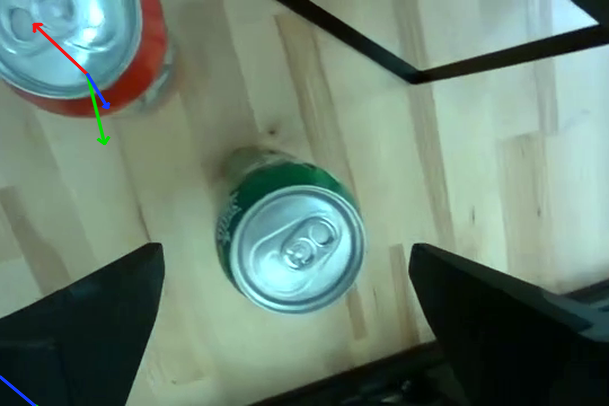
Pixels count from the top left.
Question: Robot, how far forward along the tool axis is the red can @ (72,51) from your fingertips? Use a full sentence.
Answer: The approach-axis offset between the TCP and the red can @ (72,51) is 34 millimeters.

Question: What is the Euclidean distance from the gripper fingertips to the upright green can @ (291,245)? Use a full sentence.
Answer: Right now, the upright green can @ (291,245) is 34 millimeters from the gripper tips.

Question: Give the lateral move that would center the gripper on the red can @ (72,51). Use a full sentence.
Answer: The arm's lateral step to align the jaws with the red can @ (72,51) is 73 millimeters left.

